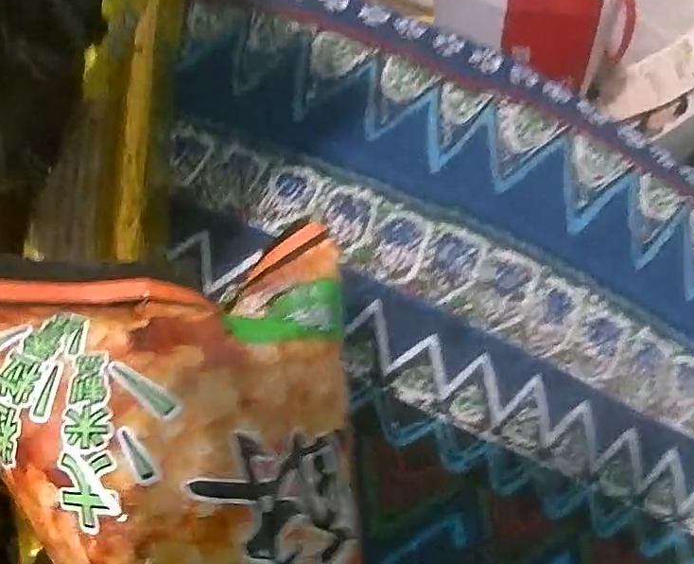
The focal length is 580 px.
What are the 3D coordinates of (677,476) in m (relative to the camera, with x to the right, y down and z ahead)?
(0.108, 0.054, 0.157)

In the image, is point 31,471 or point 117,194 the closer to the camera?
point 31,471

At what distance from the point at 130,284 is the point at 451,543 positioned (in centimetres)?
10.8

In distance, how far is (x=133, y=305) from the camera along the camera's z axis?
0.088m

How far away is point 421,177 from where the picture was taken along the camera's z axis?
181 mm

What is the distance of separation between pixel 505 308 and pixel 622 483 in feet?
0.209

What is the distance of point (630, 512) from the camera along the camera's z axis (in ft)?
0.497

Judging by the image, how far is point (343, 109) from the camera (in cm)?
18.7

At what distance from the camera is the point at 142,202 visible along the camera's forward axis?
138mm

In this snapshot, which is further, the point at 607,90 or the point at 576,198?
the point at 607,90

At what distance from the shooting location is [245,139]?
0.183 metres

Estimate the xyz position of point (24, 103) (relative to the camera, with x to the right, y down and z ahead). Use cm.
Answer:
(-5.8, -3.7, 9.5)

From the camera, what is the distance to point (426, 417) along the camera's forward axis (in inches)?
6.19

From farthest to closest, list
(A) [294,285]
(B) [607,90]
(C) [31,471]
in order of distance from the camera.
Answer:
(B) [607,90] → (A) [294,285] → (C) [31,471]

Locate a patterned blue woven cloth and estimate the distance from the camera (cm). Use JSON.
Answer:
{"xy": [603, 396], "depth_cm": 16.5}

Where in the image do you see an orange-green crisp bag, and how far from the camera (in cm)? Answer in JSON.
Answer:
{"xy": [178, 473], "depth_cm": 7.6}

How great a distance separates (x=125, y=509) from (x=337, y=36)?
171 mm

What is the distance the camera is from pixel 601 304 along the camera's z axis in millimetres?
173

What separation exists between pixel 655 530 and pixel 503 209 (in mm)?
109

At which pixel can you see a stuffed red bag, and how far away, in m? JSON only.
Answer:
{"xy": [546, 27], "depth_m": 0.499}
